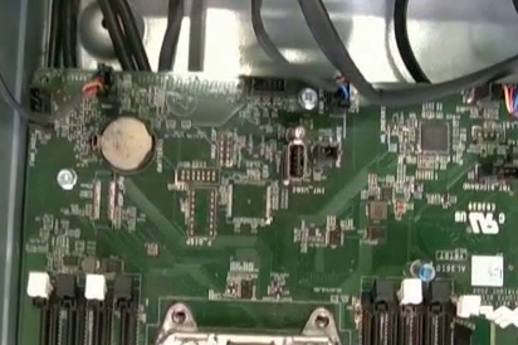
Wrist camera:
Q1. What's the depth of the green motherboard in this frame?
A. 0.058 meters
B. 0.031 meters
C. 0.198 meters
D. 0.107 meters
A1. C

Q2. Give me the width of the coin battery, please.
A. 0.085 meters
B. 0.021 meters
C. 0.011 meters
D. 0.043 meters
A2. B

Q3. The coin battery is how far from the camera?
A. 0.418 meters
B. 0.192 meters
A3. B

